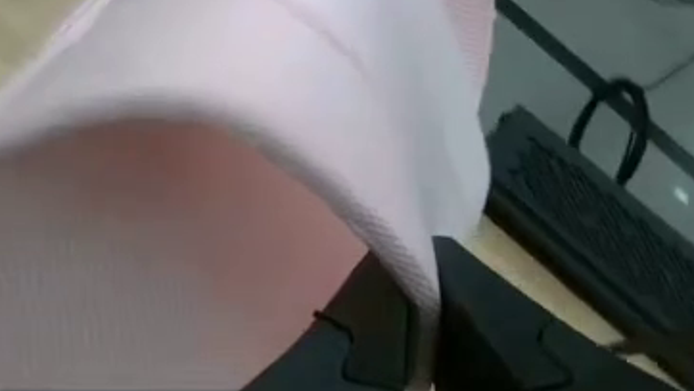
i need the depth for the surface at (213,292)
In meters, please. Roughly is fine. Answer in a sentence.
The depth of the surface at (213,292) is 0.15m.
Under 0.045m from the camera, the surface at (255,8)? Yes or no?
no
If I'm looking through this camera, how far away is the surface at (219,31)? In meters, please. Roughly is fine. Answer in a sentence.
From where the picture was taken, the surface at (219,31) is about 0.10m away.
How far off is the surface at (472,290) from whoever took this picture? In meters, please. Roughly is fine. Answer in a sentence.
The surface at (472,290) appears at a camera distance of 0.08m.
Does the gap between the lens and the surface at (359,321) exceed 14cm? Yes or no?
no
